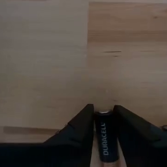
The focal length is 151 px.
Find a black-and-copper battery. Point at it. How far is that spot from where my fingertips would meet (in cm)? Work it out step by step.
Where the fingertips would meet: pixel (103, 111), depth: about 11.0 cm
Black-and-copper battery: pixel (103, 136), depth: about 9.2 cm
Forward = object depth - fingertip depth = 9.2 - 11.0 = -1.8 cm
Right of the fingertips: about -0.1 cm
Down from the fingertips: about 1.3 cm
Total distance = sqrt(forward^2 + right^2 + down^2) = sqrt((-1.8)^2 + (-0.1)^2 + 1.3^2) = 2.2 cm
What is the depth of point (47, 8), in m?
0.100
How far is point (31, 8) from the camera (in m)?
0.101
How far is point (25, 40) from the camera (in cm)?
10.3
